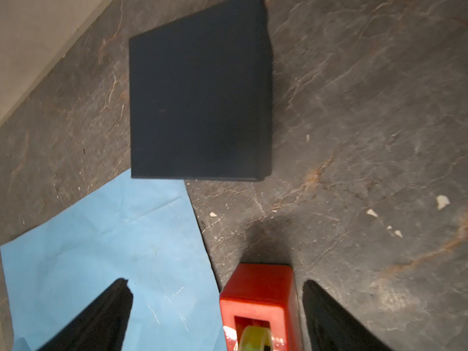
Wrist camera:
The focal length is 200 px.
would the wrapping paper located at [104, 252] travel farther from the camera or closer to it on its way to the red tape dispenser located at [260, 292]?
Closer
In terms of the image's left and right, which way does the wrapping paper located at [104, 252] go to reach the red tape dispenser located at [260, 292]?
Right
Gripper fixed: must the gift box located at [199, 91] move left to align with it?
No
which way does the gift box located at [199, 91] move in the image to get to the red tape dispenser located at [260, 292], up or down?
Down
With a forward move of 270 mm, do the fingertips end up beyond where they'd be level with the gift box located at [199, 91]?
Yes
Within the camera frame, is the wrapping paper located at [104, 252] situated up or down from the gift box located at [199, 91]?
Down
